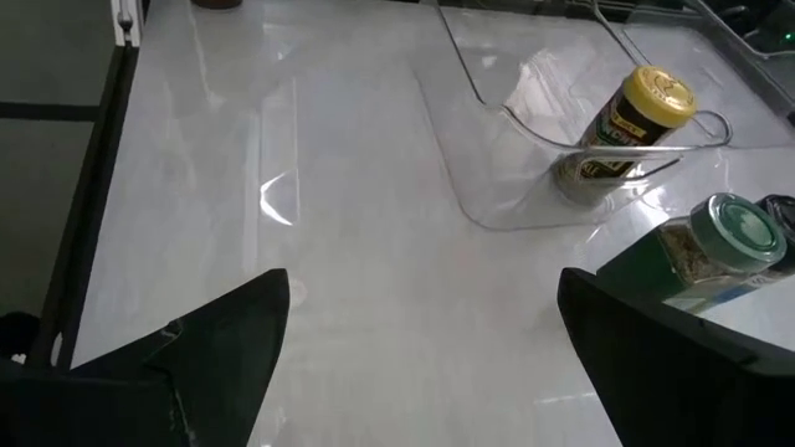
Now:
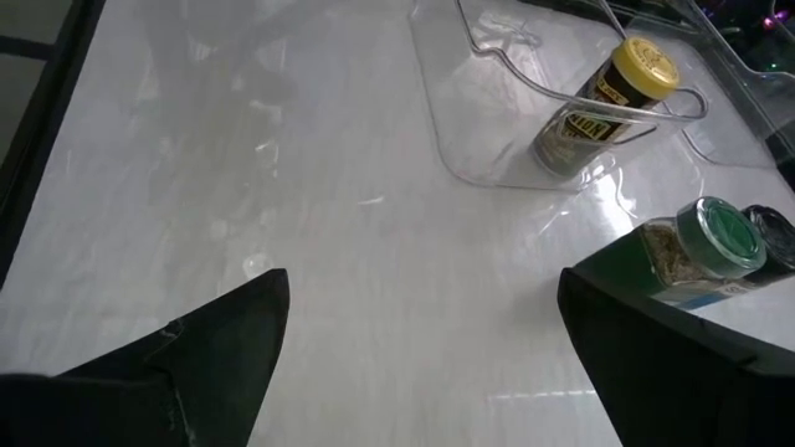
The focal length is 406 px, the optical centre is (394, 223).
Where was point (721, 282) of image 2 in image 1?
[744, 276]
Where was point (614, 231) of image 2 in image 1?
[635, 230]
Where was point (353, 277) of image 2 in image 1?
[382, 305]
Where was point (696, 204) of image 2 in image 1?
[708, 201]
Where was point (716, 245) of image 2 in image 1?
[730, 241]
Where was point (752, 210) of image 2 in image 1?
[768, 200]
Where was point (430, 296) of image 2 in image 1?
[457, 315]
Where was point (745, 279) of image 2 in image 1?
[770, 270]
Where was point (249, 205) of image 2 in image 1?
[279, 247]
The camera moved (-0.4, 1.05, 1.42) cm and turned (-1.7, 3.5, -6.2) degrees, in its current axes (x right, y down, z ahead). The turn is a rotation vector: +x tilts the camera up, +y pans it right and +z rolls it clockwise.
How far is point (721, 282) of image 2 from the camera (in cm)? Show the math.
In image 1: (744, 276)
Lens distortion: small
Without the rotation = (744, 276) rotated by (1.7, -3.5, 6.2) degrees = (695, 296)
Shift in x = 695 - 721 = -26 px
Pixels from centre = 695 - 394 = 301 px
Depth = (focal length × move right - pixels from centre × move ahead) / shift = (406 × (-0.4) - 301 × 1.42) / (-26) = (-162.4 - 427.42) / (-26) = -589.82 / (-26) = 22.7 cm
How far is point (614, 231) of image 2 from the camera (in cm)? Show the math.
In image 1: (635, 230)
Lens distortion: small
Without the rotation = (635, 230) rotated by (1.7, -3.5, 6.2) degrees = (601, 242)
Shift in x = 601 - 614 = -13 px
Pixels from centre = 601 - 394 = 207 px
Depth = (focal length × move right - pixels from centre × move ahead) / shift = (406 × (-0.4) - 207 × 1.42) / (-13) = (-162.4 - 293.94) / (-13) = -456.34 / (-13) = 35.1 cm
